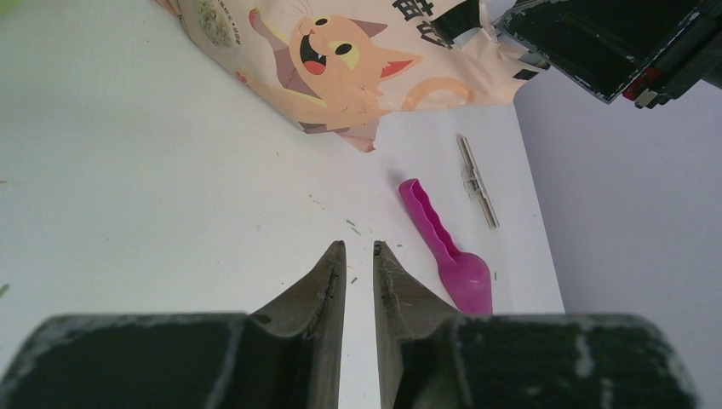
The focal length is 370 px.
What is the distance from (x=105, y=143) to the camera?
0.251 metres

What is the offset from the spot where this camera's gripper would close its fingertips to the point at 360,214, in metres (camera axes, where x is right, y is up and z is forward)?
(-0.001, 0.009, 0.241)

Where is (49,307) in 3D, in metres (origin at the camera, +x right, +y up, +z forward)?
(-0.182, -0.059, 0.211)

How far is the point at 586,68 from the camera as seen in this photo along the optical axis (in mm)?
208

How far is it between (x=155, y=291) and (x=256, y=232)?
88 mm

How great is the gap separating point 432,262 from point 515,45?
27.4 centimetres

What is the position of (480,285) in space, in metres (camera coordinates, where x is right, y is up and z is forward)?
(0.141, -0.095, 0.438)

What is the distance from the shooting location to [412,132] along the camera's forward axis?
19.32 inches

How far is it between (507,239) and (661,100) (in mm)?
404

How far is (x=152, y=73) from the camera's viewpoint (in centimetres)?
28.5

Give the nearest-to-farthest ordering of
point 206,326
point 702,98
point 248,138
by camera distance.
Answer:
point 206,326, point 248,138, point 702,98

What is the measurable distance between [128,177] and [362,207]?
0.216 meters

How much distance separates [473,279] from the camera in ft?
1.429

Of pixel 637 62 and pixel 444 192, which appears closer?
pixel 637 62

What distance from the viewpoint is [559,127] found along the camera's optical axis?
717 millimetres

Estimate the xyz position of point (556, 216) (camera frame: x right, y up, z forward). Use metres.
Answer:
(0.381, -0.019, 0.716)

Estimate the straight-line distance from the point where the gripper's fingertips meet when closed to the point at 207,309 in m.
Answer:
0.173

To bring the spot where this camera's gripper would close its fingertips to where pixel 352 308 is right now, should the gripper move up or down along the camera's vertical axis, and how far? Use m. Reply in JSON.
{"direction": "down", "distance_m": 0.080}

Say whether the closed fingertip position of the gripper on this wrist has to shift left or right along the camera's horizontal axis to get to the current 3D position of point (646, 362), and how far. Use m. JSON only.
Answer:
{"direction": "right", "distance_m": 0.026}

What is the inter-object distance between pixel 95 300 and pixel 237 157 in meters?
0.147

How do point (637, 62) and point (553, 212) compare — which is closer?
point (637, 62)

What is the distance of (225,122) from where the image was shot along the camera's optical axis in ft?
1.033

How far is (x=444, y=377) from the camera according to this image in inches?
1.45

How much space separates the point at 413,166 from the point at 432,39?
0.232 m

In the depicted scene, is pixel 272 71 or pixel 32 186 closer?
pixel 32 186

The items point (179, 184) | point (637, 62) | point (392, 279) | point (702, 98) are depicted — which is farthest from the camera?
point (702, 98)

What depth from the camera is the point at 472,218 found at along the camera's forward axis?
53.2cm
